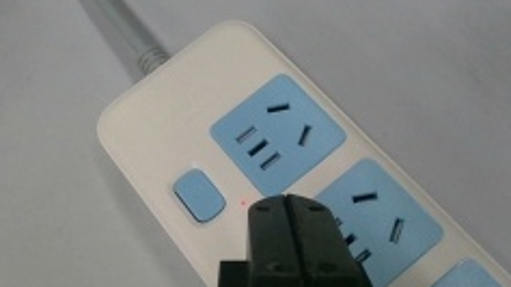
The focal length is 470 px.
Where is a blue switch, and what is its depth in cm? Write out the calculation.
Pixel: (197, 193)
Edge pixels: (185, 176), (214, 216)
Size in the image = √((214 − 185)² + (216 − 176)²) = 49 px
True size ≈ 1.7 cm
Distance = focal length × true size / size in the image = 470 × 1.7 / 49 = 16.3 cm
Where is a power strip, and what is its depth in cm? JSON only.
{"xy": [225, 134], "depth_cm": 15.9}
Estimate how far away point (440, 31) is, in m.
0.193
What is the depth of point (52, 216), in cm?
19.1
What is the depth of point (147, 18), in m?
0.217
